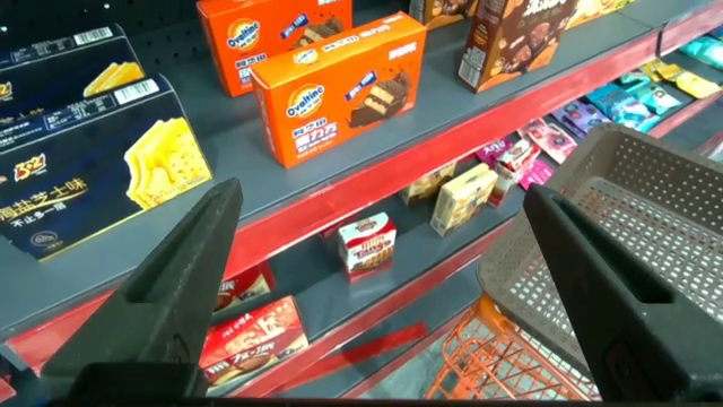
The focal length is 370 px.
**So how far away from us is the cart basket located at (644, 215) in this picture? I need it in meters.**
Its depth is about 0.515 m.

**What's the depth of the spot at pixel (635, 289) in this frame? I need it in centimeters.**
8.3 cm from the camera.

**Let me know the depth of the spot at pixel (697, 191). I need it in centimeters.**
Depth: 48.5 cm.

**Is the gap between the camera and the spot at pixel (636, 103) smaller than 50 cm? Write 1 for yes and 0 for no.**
0

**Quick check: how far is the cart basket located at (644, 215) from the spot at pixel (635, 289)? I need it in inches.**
About 21.6 in.

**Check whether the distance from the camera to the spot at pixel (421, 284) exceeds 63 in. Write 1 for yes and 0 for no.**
0

